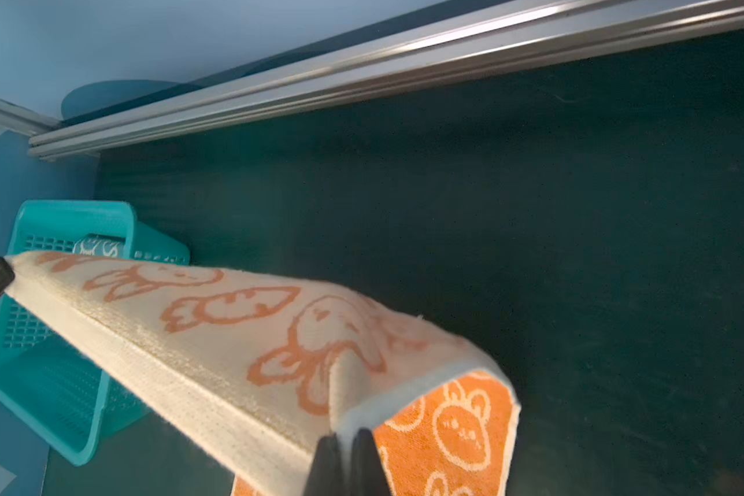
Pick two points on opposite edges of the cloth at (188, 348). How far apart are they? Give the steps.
True size ≈ 34.2 cm
Edges: (13, 267), (502, 494)
Size in pixels = sqrt((502 - 13)^2 + (494 - 267)^2) = 539 px
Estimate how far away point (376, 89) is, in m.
0.346
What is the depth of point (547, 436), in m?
0.270
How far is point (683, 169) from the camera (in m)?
0.253
